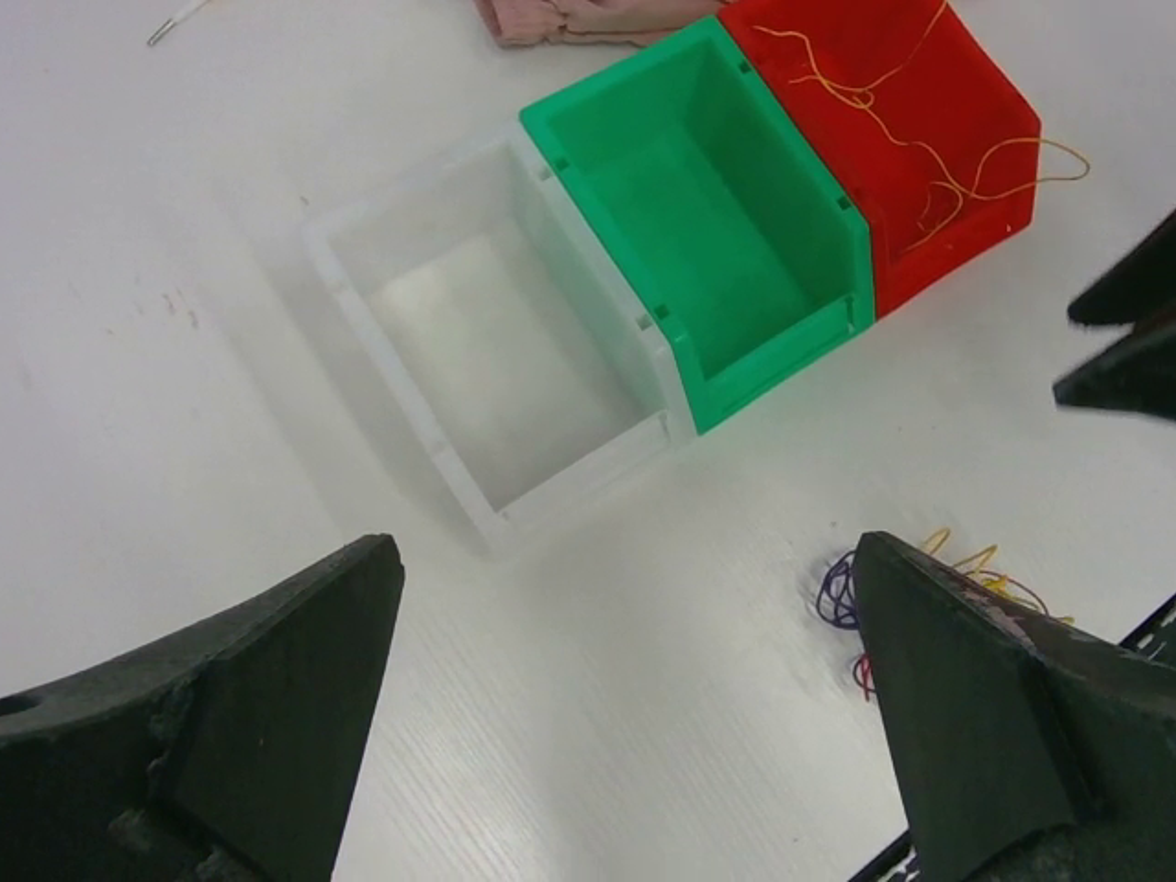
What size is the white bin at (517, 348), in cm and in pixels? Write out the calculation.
Actual size ~ 17.6 cm
Edges: (413, 173), (600, 488)
Size in the image = sqrt((600 - 413)**2 + (488 - 173)**2) = 366 px
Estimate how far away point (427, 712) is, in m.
0.404
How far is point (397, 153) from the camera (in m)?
0.461
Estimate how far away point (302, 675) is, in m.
0.104
